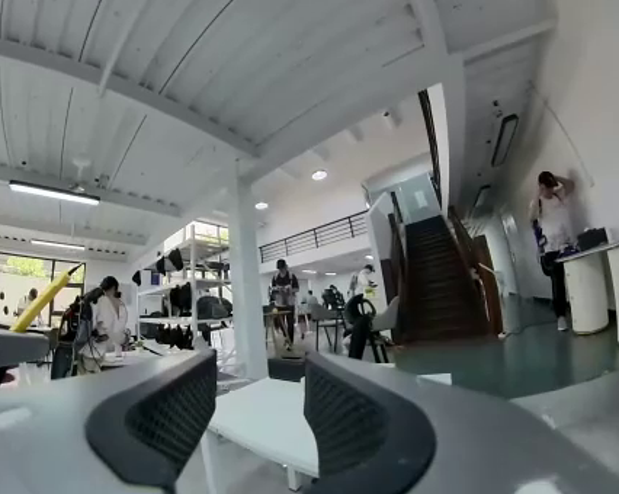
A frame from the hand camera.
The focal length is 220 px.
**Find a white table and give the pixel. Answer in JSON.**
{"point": [260, 426]}

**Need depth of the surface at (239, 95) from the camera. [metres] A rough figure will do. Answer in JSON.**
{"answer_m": 1.6}

